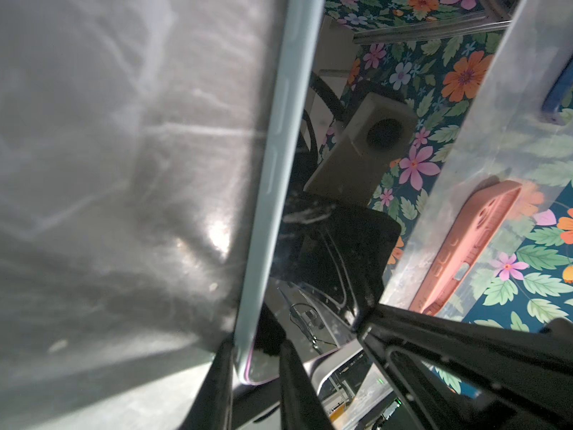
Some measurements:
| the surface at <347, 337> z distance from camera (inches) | 4.8 |
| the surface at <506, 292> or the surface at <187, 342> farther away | surface at <506, 292> |
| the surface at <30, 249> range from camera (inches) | 1.6 |
